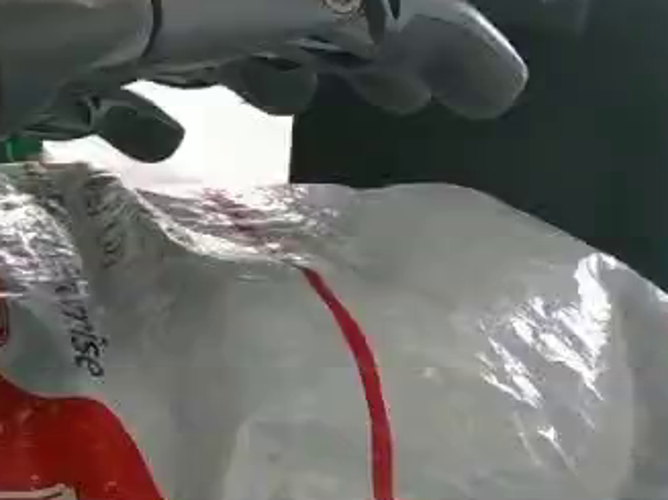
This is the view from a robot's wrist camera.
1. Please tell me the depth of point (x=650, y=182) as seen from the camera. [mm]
It's about 365 millimetres away.
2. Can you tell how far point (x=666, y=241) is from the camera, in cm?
It's 37.4 centimetres away.
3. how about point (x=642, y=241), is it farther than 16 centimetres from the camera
yes
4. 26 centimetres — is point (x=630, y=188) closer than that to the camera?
no
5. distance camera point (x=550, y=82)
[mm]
I'd estimate 357 millimetres.
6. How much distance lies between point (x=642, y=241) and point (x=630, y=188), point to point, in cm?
Looks like 2.5 centimetres.
